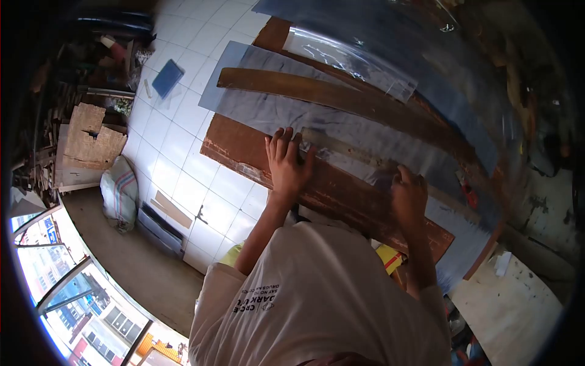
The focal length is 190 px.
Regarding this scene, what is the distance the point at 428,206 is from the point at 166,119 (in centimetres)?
197.5

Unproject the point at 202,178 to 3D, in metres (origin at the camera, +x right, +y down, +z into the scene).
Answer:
(-0.863, -0.084, 1.513)

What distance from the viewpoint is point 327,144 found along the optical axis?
41.6cm

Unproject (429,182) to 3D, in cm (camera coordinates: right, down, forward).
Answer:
(34.2, -1.5, 41.9)

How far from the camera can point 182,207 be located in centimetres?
156.1

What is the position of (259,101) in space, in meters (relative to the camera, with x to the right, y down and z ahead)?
(-0.093, -0.199, 0.394)

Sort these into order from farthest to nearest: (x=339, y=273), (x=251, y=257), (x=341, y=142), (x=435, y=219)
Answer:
(x=435, y=219) → (x=341, y=142) → (x=251, y=257) → (x=339, y=273)

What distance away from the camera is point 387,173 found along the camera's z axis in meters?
0.430

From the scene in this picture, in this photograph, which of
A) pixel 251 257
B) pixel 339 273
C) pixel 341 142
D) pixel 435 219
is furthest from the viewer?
pixel 435 219

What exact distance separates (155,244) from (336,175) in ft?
7.263

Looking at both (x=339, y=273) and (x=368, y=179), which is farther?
(x=368, y=179)

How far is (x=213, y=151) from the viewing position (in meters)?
0.433

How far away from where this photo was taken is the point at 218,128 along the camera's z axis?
0.416 metres

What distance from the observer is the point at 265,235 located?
390 millimetres

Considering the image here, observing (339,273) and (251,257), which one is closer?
(339,273)

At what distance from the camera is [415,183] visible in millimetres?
347

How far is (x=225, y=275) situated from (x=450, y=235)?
69.6cm

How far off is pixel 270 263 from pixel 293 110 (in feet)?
1.042

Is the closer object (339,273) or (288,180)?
(339,273)

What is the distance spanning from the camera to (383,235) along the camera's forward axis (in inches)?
19.22

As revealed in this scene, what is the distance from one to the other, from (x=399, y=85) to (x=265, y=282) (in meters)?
0.482

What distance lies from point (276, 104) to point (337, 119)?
0.142m

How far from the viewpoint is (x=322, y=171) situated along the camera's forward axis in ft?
1.455
